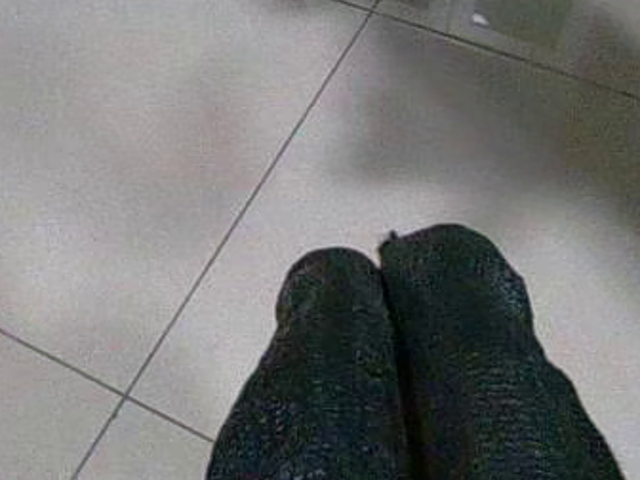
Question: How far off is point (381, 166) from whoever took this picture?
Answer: 0.816 m

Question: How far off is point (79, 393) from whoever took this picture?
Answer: 0.704 m

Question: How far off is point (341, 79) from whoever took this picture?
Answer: 0.867 m

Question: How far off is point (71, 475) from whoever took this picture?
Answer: 0.667 m

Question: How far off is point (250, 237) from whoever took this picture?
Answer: 0.777 m

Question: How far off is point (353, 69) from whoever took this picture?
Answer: 0.874 m

